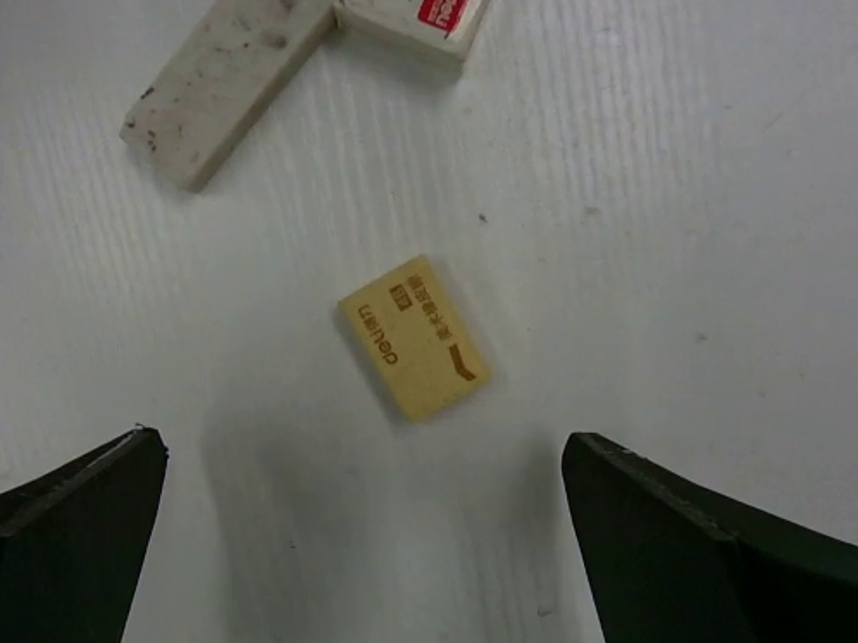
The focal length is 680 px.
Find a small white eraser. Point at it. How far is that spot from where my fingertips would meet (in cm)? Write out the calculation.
Where the fingertips would meet: at (359, 445), depth ≈ 14.9 cm
Small white eraser: at (271, 18), depth ≈ 14.4 cm
Forward = object depth − fingertip depth = 14.4 − 14.9 = -0.5 cm
Right of the fingertips ≈ -1.9 cm
Down from the fingertips ≈ -9.2 cm
Distance = √(forward² + right² + down²) = √((-0.5)² + (-1.9)² + (-9.2)²) = 9.4 cm
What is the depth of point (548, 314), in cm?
15.9
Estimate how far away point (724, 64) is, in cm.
14.9
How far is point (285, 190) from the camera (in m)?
0.158
